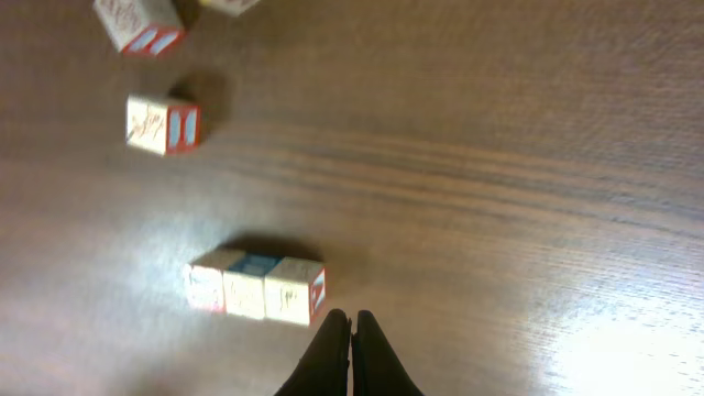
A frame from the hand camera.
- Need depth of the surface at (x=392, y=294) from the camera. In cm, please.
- 23.3 cm
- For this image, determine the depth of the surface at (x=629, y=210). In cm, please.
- 18.0 cm
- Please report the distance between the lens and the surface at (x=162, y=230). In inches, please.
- 11.0 in
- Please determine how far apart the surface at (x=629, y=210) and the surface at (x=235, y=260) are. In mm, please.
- 236 mm
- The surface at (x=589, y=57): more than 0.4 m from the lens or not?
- no
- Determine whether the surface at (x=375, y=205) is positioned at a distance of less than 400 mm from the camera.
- yes
